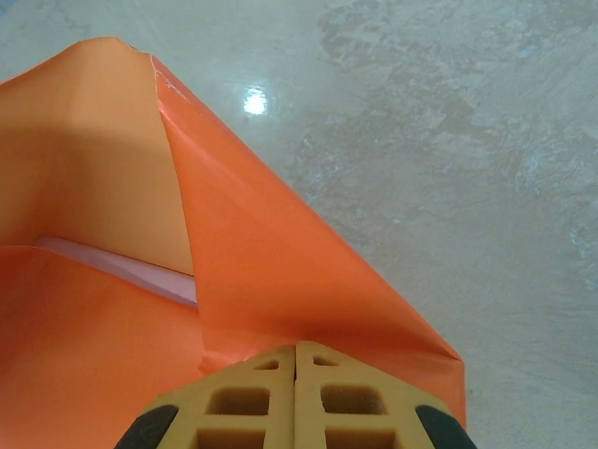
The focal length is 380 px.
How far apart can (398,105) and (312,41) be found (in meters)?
0.112

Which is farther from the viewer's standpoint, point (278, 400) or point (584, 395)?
point (584, 395)

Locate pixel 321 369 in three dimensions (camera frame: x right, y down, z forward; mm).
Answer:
(5, 30, 78)

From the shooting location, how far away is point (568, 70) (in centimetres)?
27.5

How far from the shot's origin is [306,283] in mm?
87

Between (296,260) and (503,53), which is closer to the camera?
(296,260)

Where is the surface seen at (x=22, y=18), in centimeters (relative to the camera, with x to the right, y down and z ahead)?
(-35.9, -26.7, 48.9)

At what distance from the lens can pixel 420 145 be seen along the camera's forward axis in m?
0.279

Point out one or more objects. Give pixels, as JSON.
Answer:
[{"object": "gift box", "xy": [124, 272]}, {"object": "paper", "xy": [269, 247]}]

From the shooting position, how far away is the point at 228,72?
1.173ft

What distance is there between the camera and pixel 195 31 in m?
0.394

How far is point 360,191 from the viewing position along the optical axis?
10.87 inches

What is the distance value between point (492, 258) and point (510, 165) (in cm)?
6.8

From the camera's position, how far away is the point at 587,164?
24.5 cm

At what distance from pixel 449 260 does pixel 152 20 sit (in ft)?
1.317

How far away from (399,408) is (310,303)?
0.106ft

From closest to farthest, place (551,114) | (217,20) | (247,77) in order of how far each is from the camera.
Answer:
(551,114) < (247,77) < (217,20)

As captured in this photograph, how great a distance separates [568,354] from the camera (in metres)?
0.207
